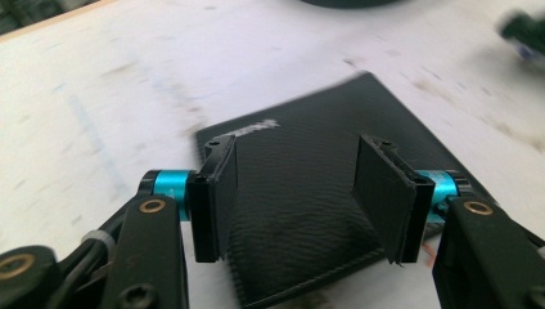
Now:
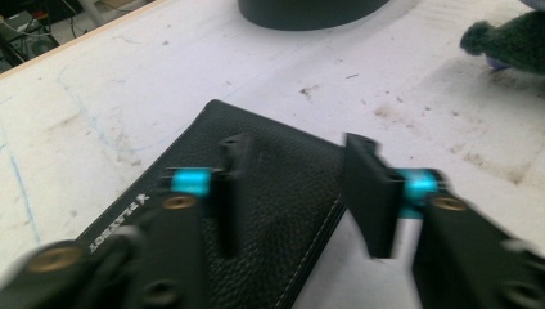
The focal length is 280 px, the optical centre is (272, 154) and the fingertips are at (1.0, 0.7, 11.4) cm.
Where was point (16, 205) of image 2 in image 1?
[82, 137]
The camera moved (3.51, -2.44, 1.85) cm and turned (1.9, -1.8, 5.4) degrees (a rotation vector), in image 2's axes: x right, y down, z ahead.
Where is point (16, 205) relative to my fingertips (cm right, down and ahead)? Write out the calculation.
Same point in image 1: (82, 137)
Lens distortion: small
Corrected for the turn = (82, 137) rotated by (-1.9, 1.8, -5.4) degrees = (94, 164)
Parallax in x = 94 - 16 = 78 px
Pixels from centre = 94 - 272 = -178 px
Depth = (focal length · move right - pixels from centre · move ahead) / parallax = (280 · 3.51 - (-178) · 1.85) / 78 = (982.8 - (-329.3)) / 78 = 1312.1 / 78 = 16.8 cm
Right of the camera ≈ -15.6 cm
Down from the camera ≈ 3.1 cm
From the fingertips = (right, down, depth) - fingertips = (-15.6, 3.1, 16.8) - (1.0, 0.7, 11.4) = (-16.6, 2.4, 5.4) cm
Would the fingertips close on that exact spot? no
